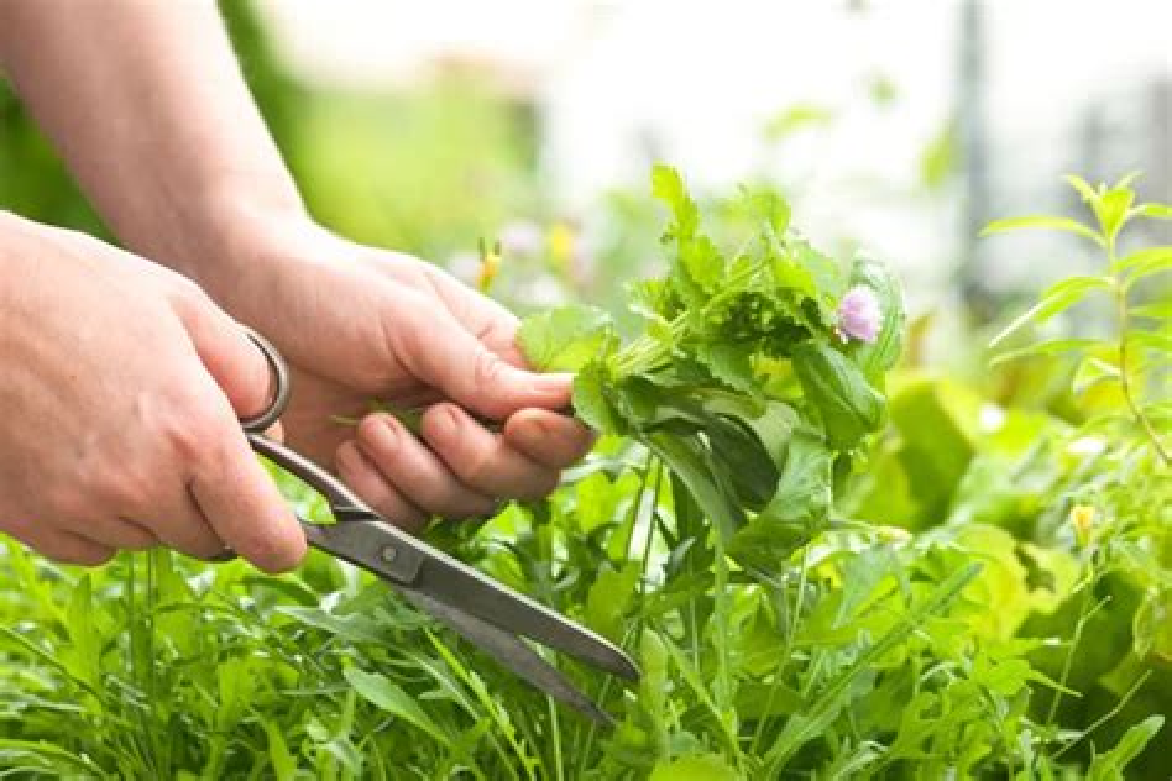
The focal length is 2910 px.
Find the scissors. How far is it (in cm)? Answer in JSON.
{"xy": [438, 572], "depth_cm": 95.1}
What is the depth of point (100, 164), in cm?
121.6
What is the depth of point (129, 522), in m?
0.934
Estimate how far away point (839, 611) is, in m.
0.973
